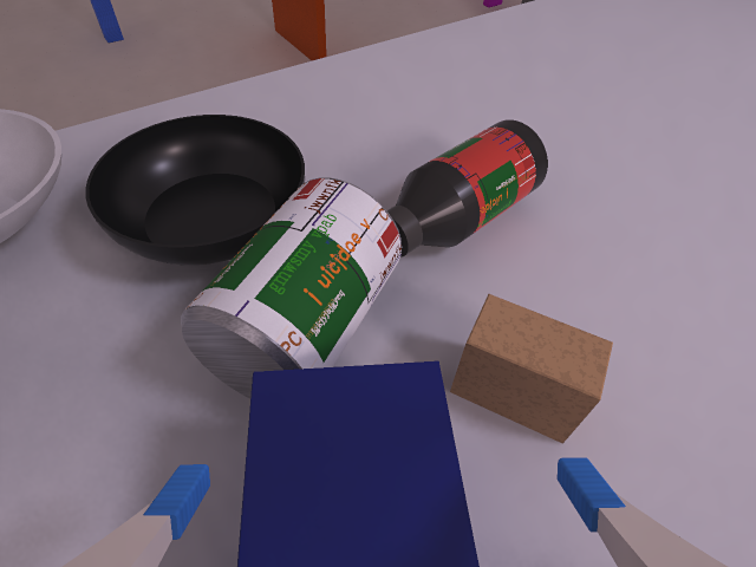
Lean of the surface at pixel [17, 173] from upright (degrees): 50
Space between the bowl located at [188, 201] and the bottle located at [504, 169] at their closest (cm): 5.0
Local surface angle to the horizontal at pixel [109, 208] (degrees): 60
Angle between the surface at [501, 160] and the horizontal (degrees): 28
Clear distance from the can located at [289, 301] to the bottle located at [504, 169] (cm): 0.8
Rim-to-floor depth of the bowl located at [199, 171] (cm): 3.5
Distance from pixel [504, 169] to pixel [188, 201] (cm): 22.0
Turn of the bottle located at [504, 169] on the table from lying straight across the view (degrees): 43
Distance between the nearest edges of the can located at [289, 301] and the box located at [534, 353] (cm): 5.5
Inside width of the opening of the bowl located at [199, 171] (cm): 13.1
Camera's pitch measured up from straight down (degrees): 40
